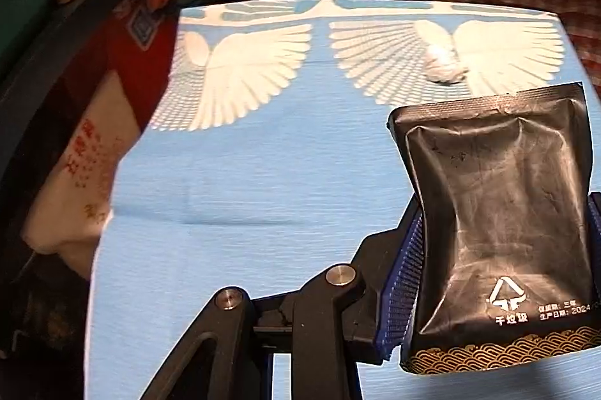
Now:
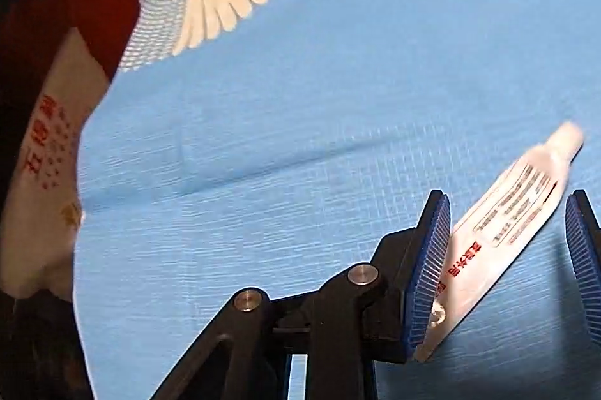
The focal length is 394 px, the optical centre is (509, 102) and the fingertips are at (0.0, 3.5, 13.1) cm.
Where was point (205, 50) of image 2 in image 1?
[211, 134]
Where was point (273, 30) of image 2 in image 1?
[258, 133]
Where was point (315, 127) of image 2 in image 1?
[273, 206]
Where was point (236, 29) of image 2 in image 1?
[234, 124]
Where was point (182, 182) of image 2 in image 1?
[185, 216]
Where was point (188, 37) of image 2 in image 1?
[200, 119]
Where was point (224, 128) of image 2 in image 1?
[217, 192]
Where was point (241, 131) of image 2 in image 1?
[227, 196]
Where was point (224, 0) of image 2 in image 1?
[228, 99]
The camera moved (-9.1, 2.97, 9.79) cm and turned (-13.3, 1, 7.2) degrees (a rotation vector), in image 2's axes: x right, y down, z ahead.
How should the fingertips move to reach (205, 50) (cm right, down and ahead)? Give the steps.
Match in image 1: (211, 134)
Lens distortion: too large to triangulate
Estimated depth ≈ 19.2 cm
Right of the camera ≈ -19.1 cm
Down from the camera ≈ -3.3 cm
Offset = (right, down, depth) - fingertips = (-19.1, -3.3, 19.2) - (0.0, 3.5, 13.1) = (-19.1, -6.8, 6.1) cm
Between the fingers? no
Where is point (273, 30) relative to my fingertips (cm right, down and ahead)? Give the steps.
Match in image 1: (258, 133)
Lens distortion: too large to triangulate
Estimated depth ≈ 20.5 cm
Right of the camera ≈ -14.3 cm
Down from the camera ≈ -4.3 cm
Offset = (right, down, depth) - fingertips = (-14.3, -4.3, 20.5) - (0.0, 3.5, 13.1) = (-14.3, -7.8, 7.4) cm
Between the fingers? no
